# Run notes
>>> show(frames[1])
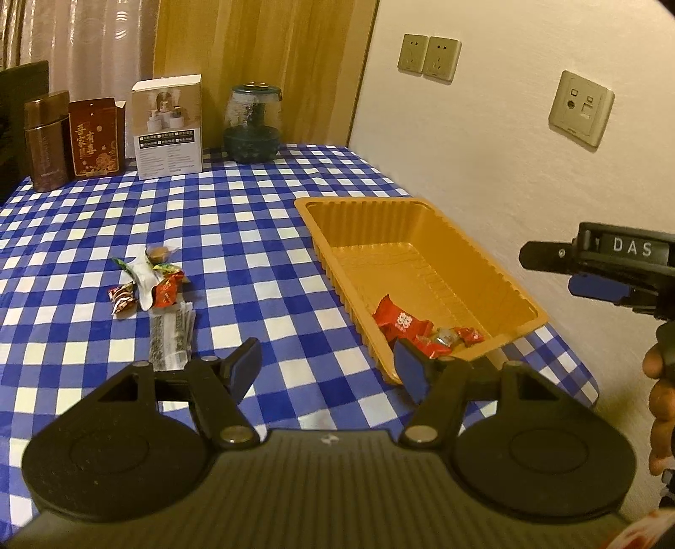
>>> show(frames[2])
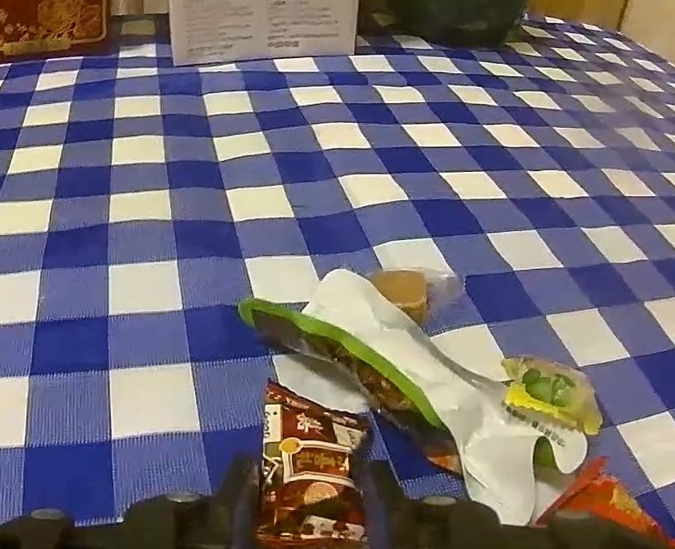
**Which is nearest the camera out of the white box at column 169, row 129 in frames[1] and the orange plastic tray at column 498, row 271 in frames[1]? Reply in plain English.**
Weighing the white box at column 169, row 129 in frames[1] against the orange plastic tray at column 498, row 271 in frames[1] for camera distance, the nearer is the orange plastic tray.

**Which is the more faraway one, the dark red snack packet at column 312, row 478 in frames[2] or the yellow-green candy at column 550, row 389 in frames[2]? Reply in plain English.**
Between the dark red snack packet at column 312, row 478 in frames[2] and the yellow-green candy at column 550, row 389 in frames[2], the one lying at greater depth is the yellow-green candy.

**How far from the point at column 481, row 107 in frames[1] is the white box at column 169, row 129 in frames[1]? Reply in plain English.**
As the crow flies, the white box at column 169, row 129 in frames[1] to the point at column 481, row 107 in frames[1] is 54.1 cm.

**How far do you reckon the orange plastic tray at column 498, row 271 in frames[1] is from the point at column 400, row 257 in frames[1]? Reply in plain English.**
As the crow flies, the orange plastic tray at column 498, row 271 in frames[1] to the point at column 400, row 257 in frames[1] is 14.4 cm.

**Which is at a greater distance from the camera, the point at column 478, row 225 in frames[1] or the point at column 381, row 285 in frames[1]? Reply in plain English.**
Of the point at column 478, row 225 in frames[1] and the point at column 381, row 285 in frames[1], the more remote from the camera is the point at column 478, row 225 in frames[1].

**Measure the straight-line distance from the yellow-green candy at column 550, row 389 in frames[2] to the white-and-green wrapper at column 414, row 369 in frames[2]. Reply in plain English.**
The white-and-green wrapper at column 414, row 369 in frames[2] lies at a distance from the yellow-green candy at column 550, row 389 in frames[2] of about 4.2 cm.

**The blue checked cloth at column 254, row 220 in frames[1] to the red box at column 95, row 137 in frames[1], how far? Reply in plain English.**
The blue checked cloth at column 254, row 220 in frames[1] and the red box at column 95, row 137 in frames[1] are 38.1 cm apart.

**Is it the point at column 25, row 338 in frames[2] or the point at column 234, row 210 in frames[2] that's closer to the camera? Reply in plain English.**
Looking at the point at column 25, row 338 in frames[2] and the point at column 234, row 210 in frames[2], the camera sits closer to the point at column 25, row 338 in frames[2].

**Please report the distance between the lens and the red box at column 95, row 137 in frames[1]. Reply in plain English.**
Along the camera's viewing axis, the red box at column 95, row 137 in frames[1] is 44.5 cm out.

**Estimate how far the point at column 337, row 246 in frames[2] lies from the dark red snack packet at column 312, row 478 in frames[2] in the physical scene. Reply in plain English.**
The direct distance between the dark red snack packet at column 312, row 478 in frames[2] and the point at column 337, row 246 in frames[2] works out to 12.9 cm.

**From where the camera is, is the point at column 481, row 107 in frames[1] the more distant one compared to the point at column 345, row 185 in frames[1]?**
No

